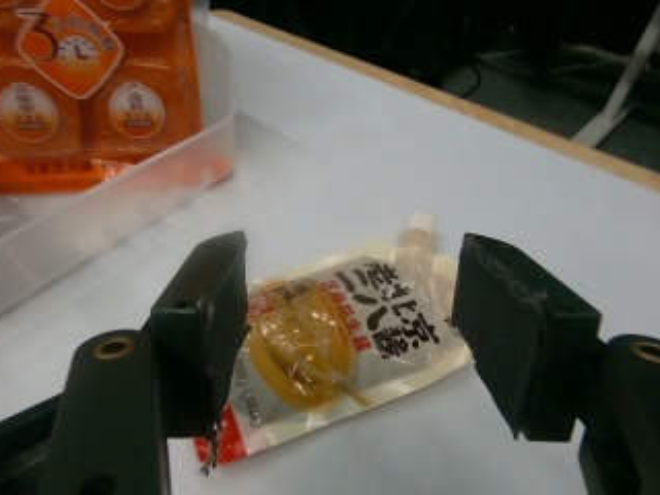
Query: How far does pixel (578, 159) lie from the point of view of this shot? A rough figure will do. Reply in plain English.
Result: Somewhere near 36cm.
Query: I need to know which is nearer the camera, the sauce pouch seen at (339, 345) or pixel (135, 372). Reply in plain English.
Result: Pixel (135, 372) sits closer.
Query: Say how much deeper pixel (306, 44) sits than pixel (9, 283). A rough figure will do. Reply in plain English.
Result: It's 29cm deeper.
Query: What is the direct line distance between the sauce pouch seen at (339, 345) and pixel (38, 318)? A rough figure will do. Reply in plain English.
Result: Around 17cm, point to point.
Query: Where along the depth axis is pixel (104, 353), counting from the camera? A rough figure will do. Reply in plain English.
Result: Roughly 7cm.
